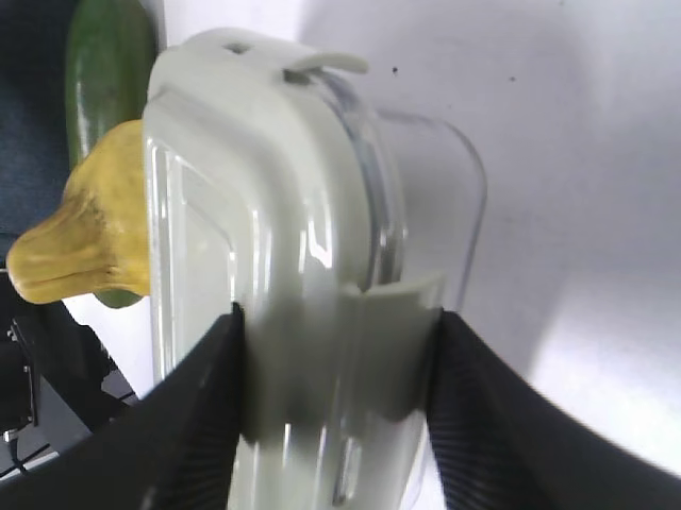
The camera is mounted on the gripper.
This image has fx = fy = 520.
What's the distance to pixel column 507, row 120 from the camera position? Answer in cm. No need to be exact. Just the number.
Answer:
13
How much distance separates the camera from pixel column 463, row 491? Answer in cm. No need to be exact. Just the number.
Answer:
9
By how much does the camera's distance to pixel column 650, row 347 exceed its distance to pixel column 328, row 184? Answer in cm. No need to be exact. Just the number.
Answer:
3
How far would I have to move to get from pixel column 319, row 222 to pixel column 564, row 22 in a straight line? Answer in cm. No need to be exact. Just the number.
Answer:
7
